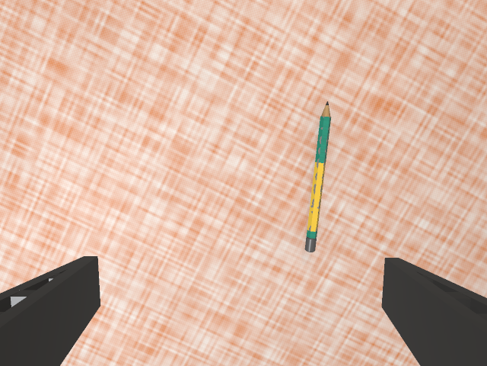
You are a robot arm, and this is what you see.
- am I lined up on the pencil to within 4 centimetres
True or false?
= False.
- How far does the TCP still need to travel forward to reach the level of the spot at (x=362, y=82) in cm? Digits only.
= 21.2
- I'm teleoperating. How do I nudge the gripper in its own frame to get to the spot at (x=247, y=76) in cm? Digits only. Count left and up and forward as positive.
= [-0.5, 8.7, 21.1]
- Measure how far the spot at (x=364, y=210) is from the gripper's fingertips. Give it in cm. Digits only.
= 24.2
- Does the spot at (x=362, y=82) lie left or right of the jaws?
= right
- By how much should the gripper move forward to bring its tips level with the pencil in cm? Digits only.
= 20.5
